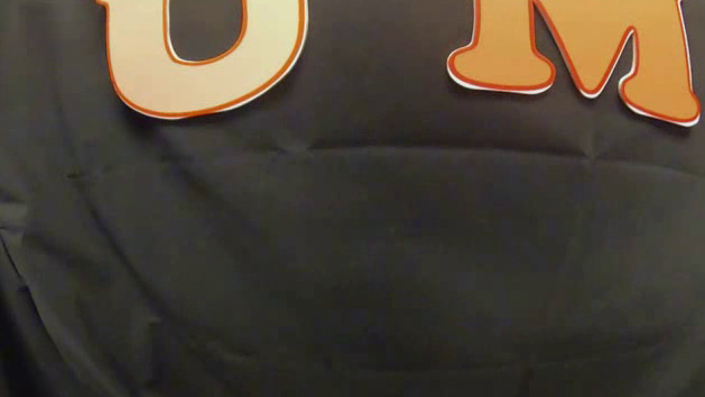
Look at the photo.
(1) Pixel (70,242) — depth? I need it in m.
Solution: 0.475
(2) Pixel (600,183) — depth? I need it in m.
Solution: 0.392
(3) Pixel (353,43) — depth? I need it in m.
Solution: 0.372
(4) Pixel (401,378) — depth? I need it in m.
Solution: 0.513
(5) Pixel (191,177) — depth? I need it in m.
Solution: 0.451
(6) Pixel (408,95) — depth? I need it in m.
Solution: 0.387
